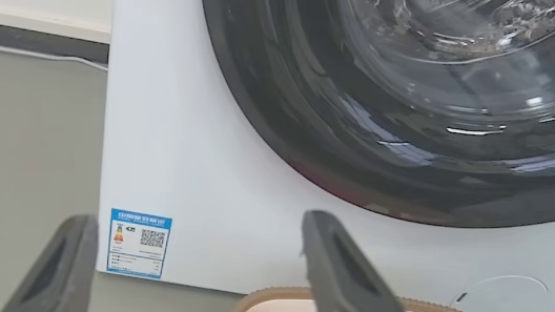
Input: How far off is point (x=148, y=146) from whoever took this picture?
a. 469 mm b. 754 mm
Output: a
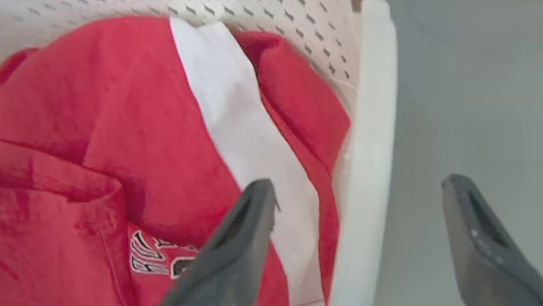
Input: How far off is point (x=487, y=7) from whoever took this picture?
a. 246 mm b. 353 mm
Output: a
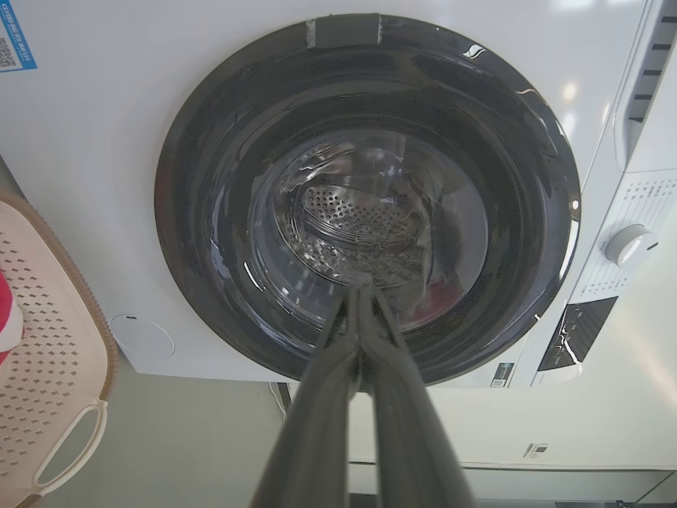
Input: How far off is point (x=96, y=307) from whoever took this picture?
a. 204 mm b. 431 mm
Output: b
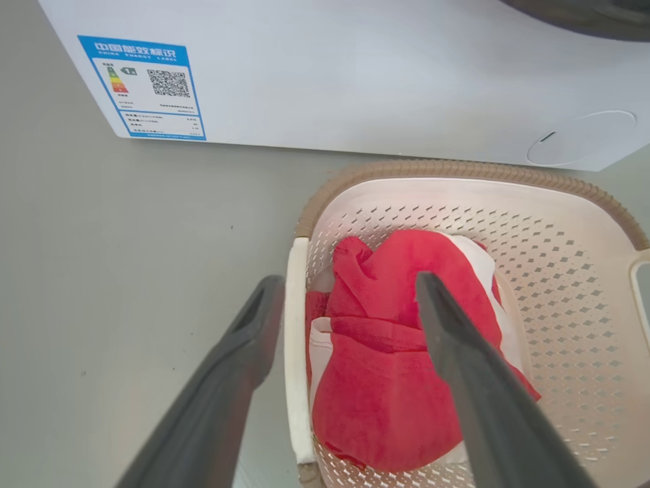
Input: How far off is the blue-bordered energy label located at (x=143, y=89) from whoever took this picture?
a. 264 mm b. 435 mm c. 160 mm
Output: a
